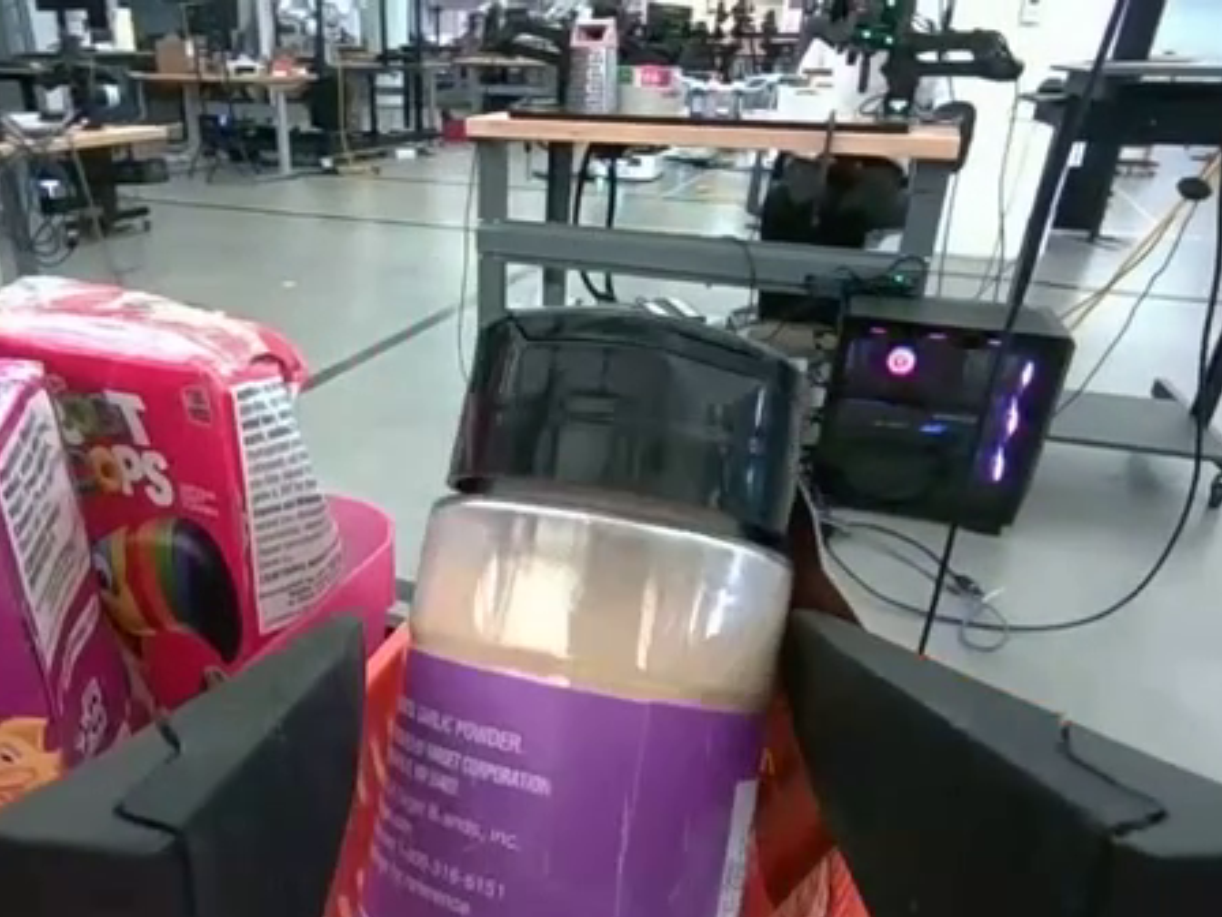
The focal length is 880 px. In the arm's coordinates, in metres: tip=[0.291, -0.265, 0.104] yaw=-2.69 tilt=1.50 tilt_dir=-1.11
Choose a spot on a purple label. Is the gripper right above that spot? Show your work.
Purple label: pixel (511, 822)
Going straight down, the gripper lands at: (572, 645)
Offset right in the picture ≈ -0.008 m
Offset up in the picture ≈ -0.023 m
Picture right, in the arm's axes = (cos(yaw), sin(yaw)) = (cos(-2.69), sin(-2.69)) = (-0.900, -0.436)
Picture up, in the arm's axes = (-sin(yaw), cos(yaw)) = (0.436, -0.900)
Move = offset right × picture right + offset up × picture up = -0.008 × (-0.900, -0.436) + (-0.023) × (0.436, -0.900) = (-0.003, 0.024) m
Goal = tip + move = (0.291, -0.265) + (-0.003, 0.024) = (0.288, -0.241) m
Distance to move = √((-0.003)² + 0.024²) = 0.024 m
Lined up (within 0.02 m)? 0.024 ≥ 0.02, so no
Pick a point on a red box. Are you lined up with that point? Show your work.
Red box: pixel (159, 492)
Going straight down, the gripper lands at: (572, 645)
Offset right in the picture ≈ -0.079 m
Offset up in the picture ≈ 0.074 m
Picture right, in the arm's axes = (cos(yaw), sin(yaw)) = (cos(-2.69), sin(-2.69)) = (-0.900, -0.436)
Picture up, in the arm's axes = (-sin(yaw), cos(yaw)) = (0.436, -0.900)
Move = offset right × picture right + offset up × picture up = -0.079 × (-0.900, -0.436) + 0.074 × (0.436, -0.900) = (0.103, -0.032) m
Goal = tip + move = (0.291, -0.265) + (0.103, -0.032) = (0.394, -0.297) m
Distance to move = √(0.103² + (-0.032)²) = 0.108 m
Lined up (within 0.02 m)? 0.108 ≥ 0.02, so no
